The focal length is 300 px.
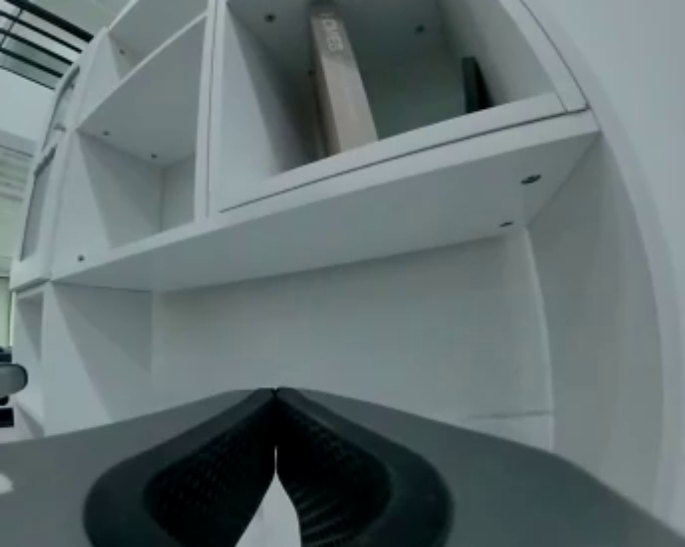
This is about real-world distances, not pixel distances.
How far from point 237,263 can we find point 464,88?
359 millimetres

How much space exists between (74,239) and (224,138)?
0.43 metres

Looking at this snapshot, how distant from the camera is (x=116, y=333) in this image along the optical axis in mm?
496

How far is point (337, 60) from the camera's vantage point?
0.29 metres

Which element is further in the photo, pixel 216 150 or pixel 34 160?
pixel 34 160

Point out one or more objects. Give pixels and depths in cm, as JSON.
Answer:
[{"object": "book", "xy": [331, 80], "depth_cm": 28.3}]

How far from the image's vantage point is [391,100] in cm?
44.4

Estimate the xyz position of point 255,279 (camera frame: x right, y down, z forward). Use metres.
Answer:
(-0.153, 0.013, 0.521)

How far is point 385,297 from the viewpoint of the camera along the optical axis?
44.5 centimetres

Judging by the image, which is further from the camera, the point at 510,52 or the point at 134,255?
the point at 134,255

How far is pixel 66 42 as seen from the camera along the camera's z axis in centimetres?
150.8

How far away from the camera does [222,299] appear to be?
0.54m

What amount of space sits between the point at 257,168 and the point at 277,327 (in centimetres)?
28.2

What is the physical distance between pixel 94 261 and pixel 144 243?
128mm

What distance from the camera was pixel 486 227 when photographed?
351 mm

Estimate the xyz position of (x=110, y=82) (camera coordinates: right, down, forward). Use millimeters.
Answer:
(-548, -461, 499)

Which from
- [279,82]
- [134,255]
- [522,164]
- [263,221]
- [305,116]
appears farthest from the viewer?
[305,116]

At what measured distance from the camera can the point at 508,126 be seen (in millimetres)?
166
